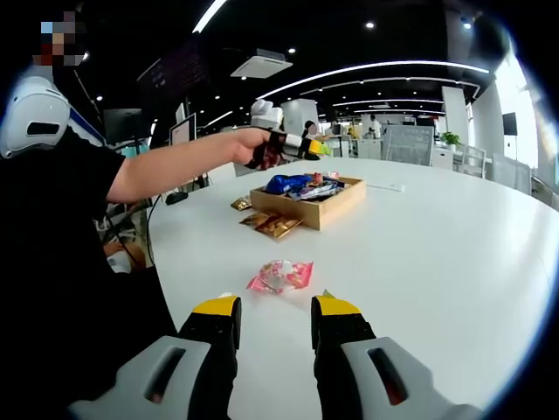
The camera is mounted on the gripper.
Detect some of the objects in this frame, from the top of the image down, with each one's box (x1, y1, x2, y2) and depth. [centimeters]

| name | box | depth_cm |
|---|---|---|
| white VR headset | [251, 100, 283, 130] | 35.9 |
| computer monitor | [169, 113, 197, 145] | 85.3 |
| computer monitor | [331, 123, 342, 136] | 318.4 |
| gray mesh office chair | [384, 125, 433, 166] | 96.6 |
| blue snack packet | [264, 175, 312, 195] | 36.3 |
| wooden tray | [250, 177, 366, 230] | 30.3 |
| black computer mouse | [165, 192, 189, 206] | 63.3 |
| brown snack packet | [231, 196, 252, 211] | 47.2 |
| brown snack packet | [239, 213, 278, 228] | 35.5 |
| brown snack packet | [256, 217, 302, 239] | 31.2 |
| pink candy wrapper | [247, 260, 313, 293] | 18.6 |

